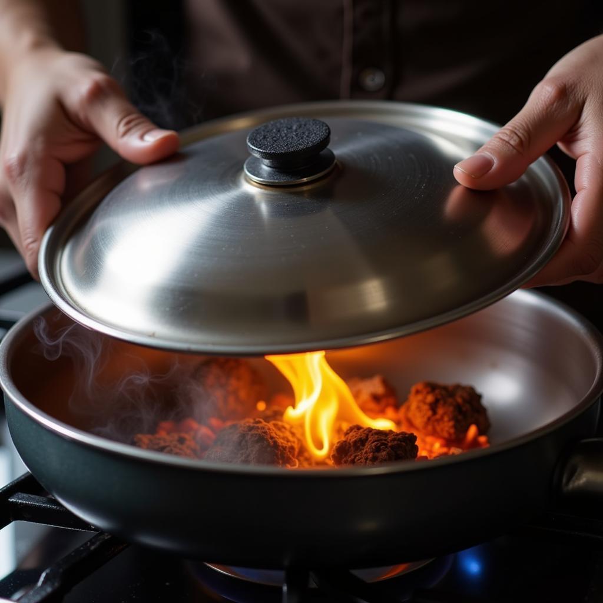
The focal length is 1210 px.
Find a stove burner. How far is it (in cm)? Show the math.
Location: (281, 573)
Edge pixels: (208, 566), (431, 560)
Size in the image = √((431 - 208)² + (566 - 560)²) = 223 px
Real size ≈ 10.9 cm
Depth = focal length · real size / size in the image = 1210 · 10.9 / 223 = 59.1 cm
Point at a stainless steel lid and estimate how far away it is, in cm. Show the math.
Location: (300, 231)
Edge pixels: (40, 264), (568, 202)
Size in the image = √((568 - 40)² + (264 - 202)²) = 532 px
Real size ≈ 25.1 cm
Depth = focal length · real size / size in the image = 1210 · 25.1 / 532 = 57.1 cm
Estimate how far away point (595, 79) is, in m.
0.635
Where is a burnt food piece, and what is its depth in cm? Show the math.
Location: (256, 444)
Edge pixels: (209, 447), (301, 443)
Size in the image = √((301 - 209)² + (447 - 443)²) = 92 px
Real size ≈ 4.6 cm
Depth = focal length · real size / size in the image = 1210 · 4.6 / 92 = 60.5 cm
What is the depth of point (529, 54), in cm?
83.5
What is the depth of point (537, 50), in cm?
83.5
